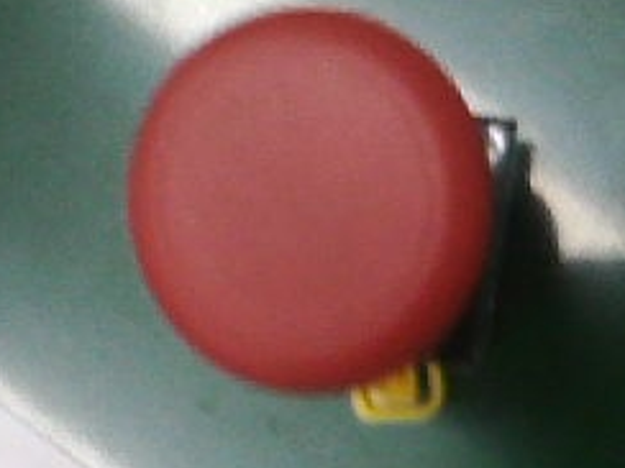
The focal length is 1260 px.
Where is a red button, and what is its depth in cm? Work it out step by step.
Position in the image: (308, 172)
Edge pixels: (309, 11), (309, 390)
Apparent size = 390 - 11 = 379 px
Actual size ≈ 3.4 cm
Distance from the camera = focal length * actual size / apparent size = 1260 * 3.4 / 379 = 11.3 cm
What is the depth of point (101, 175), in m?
0.209
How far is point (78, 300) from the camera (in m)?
0.211
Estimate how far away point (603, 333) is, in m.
0.194
